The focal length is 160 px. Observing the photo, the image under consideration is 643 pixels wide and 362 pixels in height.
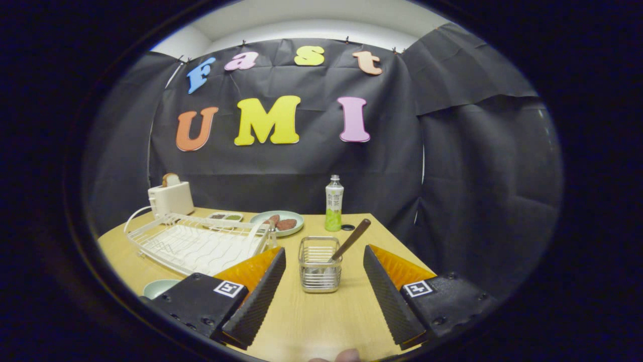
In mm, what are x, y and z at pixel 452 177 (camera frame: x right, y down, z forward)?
(588, -37, 583)

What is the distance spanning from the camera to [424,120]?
0.733 metres

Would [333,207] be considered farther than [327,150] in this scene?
No

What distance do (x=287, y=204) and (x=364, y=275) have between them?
0.594 m

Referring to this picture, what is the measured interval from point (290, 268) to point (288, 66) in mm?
1140

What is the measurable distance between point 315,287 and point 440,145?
0.851m

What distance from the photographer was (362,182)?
0.838m

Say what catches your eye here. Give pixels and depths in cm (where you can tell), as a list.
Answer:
- wire basket (320, 264)
- pale plate (159, 287)
- spoon (351, 239): 22.4 cm
- white dish rack (196, 242): 33.9 cm
- wooden table (311, 317)

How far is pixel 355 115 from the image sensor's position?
77.7 cm

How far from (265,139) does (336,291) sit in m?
0.793

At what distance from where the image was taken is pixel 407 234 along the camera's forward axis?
0.878 m

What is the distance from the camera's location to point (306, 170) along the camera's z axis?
79.2 centimetres

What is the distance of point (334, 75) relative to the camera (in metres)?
0.752

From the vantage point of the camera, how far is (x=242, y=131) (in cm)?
74.0

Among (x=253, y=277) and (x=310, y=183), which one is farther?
(x=310, y=183)

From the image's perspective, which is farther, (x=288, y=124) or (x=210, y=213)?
(x=288, y=124)

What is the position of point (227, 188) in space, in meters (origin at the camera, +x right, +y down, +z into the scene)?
(-0.530, 0.023, 0.759)

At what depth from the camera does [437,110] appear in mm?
610
